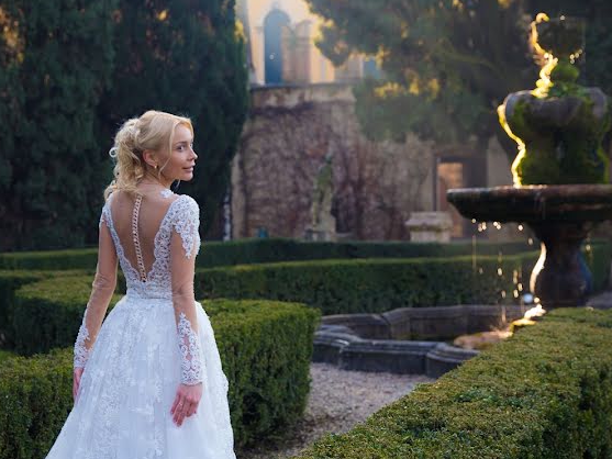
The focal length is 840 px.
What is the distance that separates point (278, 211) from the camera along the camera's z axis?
24.2 metres

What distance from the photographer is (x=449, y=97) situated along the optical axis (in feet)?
51.1

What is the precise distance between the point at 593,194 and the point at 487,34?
32.8 ft

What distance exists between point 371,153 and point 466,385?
66.4 ft

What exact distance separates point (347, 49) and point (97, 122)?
17.9ft

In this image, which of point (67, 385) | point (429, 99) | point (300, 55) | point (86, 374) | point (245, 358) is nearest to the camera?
point (86, 374)

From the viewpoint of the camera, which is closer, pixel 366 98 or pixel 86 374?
pixel 86 374

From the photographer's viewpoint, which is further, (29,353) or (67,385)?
(29,353)

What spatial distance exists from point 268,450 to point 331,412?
980mm

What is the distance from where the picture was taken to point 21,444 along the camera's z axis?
3.64 m

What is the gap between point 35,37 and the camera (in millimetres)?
14170

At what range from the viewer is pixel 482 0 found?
16.1 meters

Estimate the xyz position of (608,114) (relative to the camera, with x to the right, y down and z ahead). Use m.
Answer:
(2.70, -1.03, 7.76)

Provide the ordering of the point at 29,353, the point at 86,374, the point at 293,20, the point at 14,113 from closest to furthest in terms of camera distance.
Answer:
the point at 86,374, the point at 29,353, the point at 14,113, the point at 293,20

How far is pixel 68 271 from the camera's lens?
8845 mm

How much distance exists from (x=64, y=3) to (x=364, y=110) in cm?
632

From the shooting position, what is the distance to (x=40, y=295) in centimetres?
672

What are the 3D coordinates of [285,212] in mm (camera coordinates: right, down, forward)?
(-607, -486, 24118)

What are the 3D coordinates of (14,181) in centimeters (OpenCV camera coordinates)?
(-501, -83, 1415)

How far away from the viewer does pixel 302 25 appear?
3031 centimetres

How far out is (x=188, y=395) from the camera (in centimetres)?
261

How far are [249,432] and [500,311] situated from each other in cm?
484

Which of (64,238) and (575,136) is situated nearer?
(575,136)
